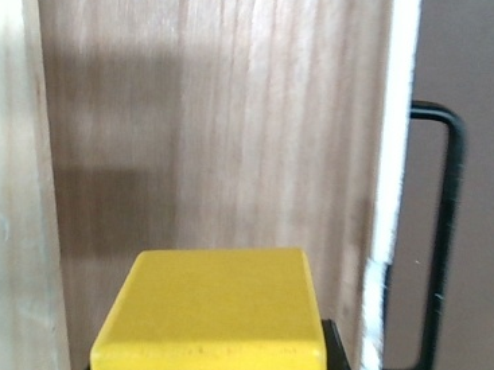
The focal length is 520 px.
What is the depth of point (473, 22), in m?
0.376
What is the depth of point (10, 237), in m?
0.238
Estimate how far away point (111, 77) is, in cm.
29.7
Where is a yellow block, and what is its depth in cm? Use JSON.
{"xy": [210, 335], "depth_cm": 11.7}
